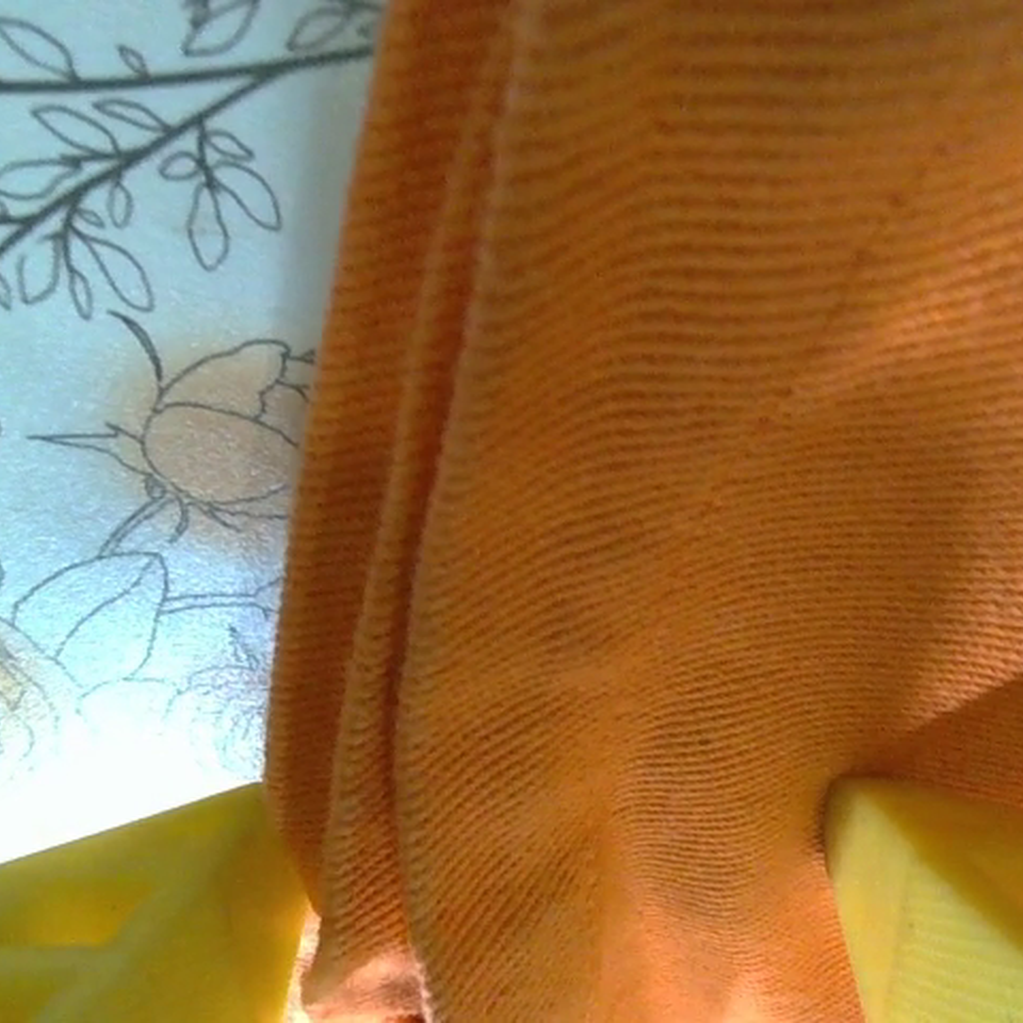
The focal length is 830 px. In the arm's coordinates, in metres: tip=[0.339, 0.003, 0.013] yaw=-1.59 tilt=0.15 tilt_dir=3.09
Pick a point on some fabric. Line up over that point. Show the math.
Fabric: pixel (768, 427)
Spot straight below the gripper: (566, 816)
Error right in the image ≈ 0.016 m
Error up in the image ≈ 0.050 m
Image right, in the arm's axes = (cos(yaw), sin(yaw)) = (cos(-1.59), sin(-1.59)) = (-0.019, -1.000)
Image up, in the arm's axes = (-sin(yaw), cos(yaw)) = (1.000, -0.019)
Move = error right · image right + error up · image up = 0.016 · (-0.019, -1.000) + 0.050 · (1.000, -0.019) = (0.050, -0.017) m
New position = tip + move = (0.339, 0.003) + (0.050, -0.017) = (0.389, -0.014) m
Distance to move = √(0.050² + (-0.017)²) = 0.053 m
Lined up before the move (within 0.02 m)? 0.053 ≥ 0.02, so no
